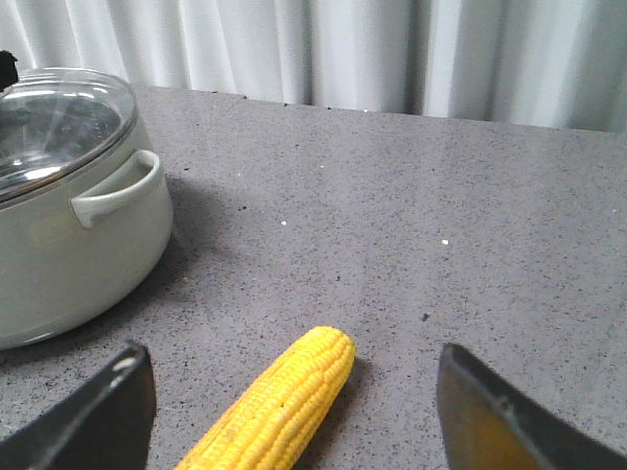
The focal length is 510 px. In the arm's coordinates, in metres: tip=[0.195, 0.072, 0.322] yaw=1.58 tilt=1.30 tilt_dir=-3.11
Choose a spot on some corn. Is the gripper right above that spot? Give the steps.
Corn: pixel (240, 462)
Going straight down, the gripper lands: below the image
Error right in the image ≈ -0.040 m
Error up in the image ≈ 0.072 m
Image right, in the arm's axes = (cos(yaw), sin(yaw)) = (cos(1.58), sin(1.58)) = (-0.009, 1.000)
Image up, in the arm's axes = (-sin(yaw), cos(yaw)) = (-1.000, -0.009)
Move = error right * image right + error up * image up = -0.040 * (-0.009, 1.000) + 0.072 * (-1.000, -0.009) = (-0.072, -0.041) m
Target = tip + move = (0.195, 0.072) + (-0.072, -0.041) = (0.123, 0.031) m
Distance to move = sqrt((-0.072)^2 + (-0.041)^2) = 0.083 m
Lined up (within 0.02 m)? 0.083 >= 0.02, so no
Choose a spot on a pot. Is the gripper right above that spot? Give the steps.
Pot: pixel (66, 204)
Going straight down, the gripper lands: below the image
Error right in the image ≈ -0.156 m
Error up in the image ≈ 0.217 m
Image right, in the arm's axes = (cos(yaw), sin(yaw)) = (cos(1.58), sin(1.58)) = (-0.009, 1.000)
Image up, in the arm's axes = (-sin(yaw), cos(yaw)) = (-1.000, -0.009)
Move = error right * image right + error up * image up = -0.156 * (-0.009, 1.000) + 0.217 * (-1.000, -0.009) = (-0.216, -0.158) m
Target = tip + move = (0.195, 0.072) + (-0.216, -0.158) = (-0.021, -0.086) m
Distance to move = sqrt((-0.216)^2 + (-0.158)^2) = 0.268 m
Lined up (within 0.02 m)? 0.268 >= 0.02, so no
